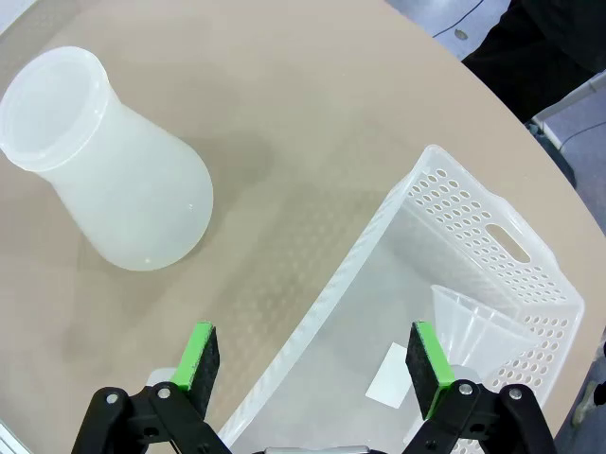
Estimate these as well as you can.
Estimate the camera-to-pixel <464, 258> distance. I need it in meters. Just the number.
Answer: 0.294
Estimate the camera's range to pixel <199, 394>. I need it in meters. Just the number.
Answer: 0.101
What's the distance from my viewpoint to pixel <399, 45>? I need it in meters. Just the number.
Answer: 0.314
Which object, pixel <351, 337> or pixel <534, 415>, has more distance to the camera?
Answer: pixel <351, 337>
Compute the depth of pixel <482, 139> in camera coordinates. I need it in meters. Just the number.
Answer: 0.317
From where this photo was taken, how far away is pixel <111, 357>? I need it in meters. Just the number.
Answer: 0.229
